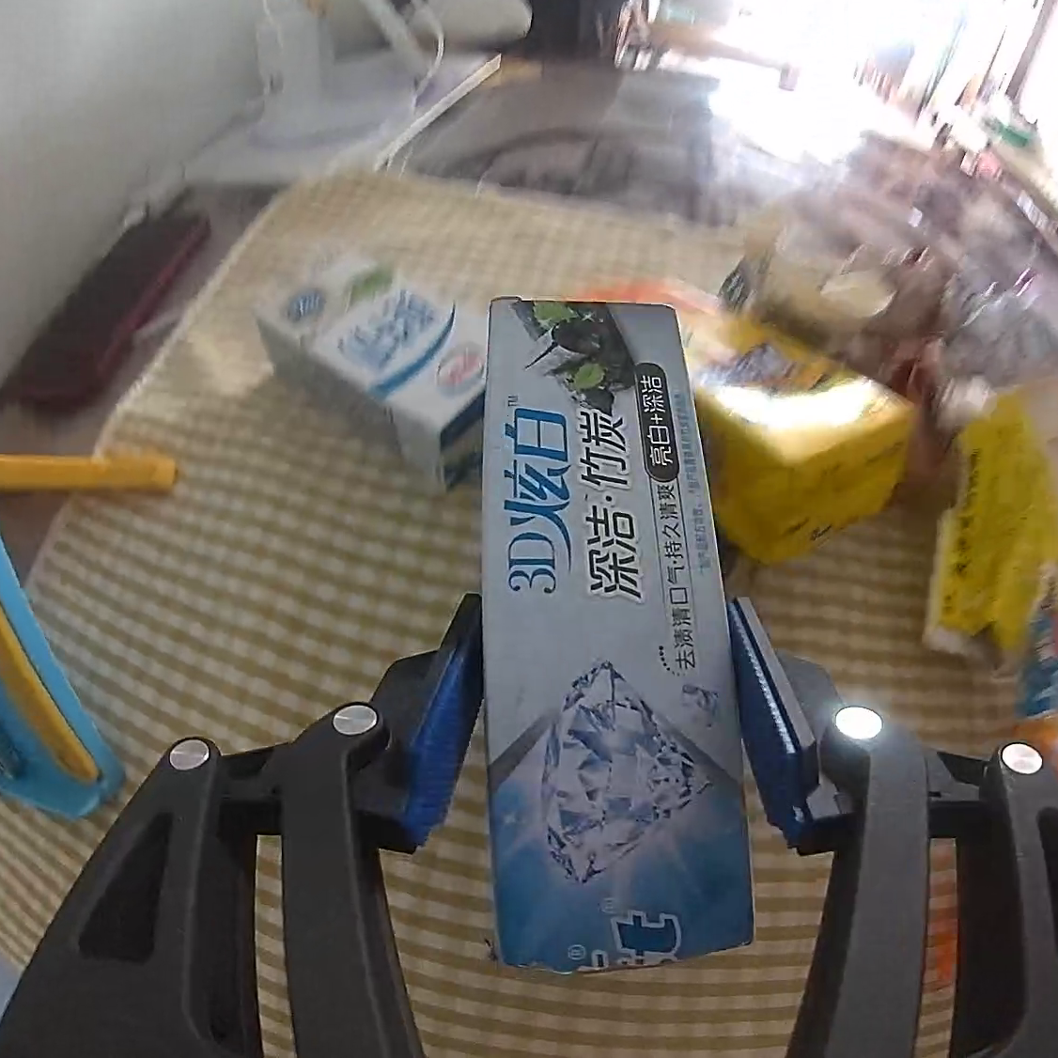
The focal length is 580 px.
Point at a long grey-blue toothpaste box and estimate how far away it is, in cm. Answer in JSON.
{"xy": [606, 616], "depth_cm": 11.1}
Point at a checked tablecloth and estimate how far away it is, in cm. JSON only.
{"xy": [259, 588], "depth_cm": 16.8}
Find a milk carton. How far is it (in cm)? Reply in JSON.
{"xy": [377, 362], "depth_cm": 18.4}
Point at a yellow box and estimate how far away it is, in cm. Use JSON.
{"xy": [804, 448], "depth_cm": 15.5}
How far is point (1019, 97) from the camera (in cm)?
240.1
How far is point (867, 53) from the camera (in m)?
3.46
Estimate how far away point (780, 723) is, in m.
0.08
